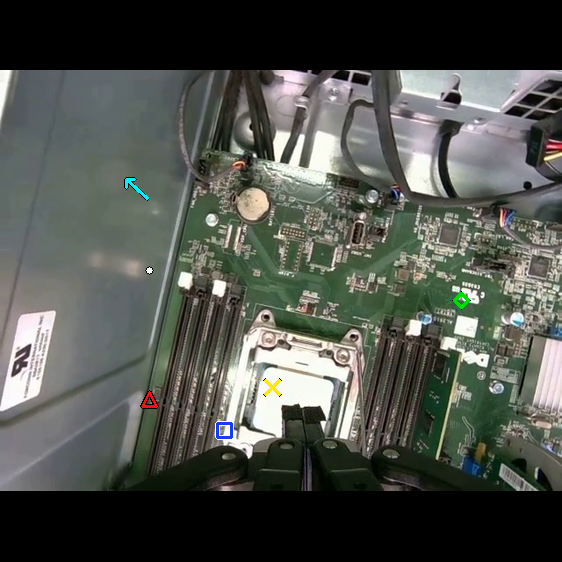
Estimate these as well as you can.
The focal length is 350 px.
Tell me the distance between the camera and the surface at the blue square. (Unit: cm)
About 21.6cm
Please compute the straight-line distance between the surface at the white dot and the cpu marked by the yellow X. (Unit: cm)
About 9.8cm
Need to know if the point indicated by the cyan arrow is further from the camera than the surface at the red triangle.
No
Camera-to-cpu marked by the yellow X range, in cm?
About 20.8cm
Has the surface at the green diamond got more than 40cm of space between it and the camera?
No
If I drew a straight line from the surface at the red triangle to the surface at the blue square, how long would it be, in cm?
About 5.1cm
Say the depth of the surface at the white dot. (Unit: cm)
About 18.9cm
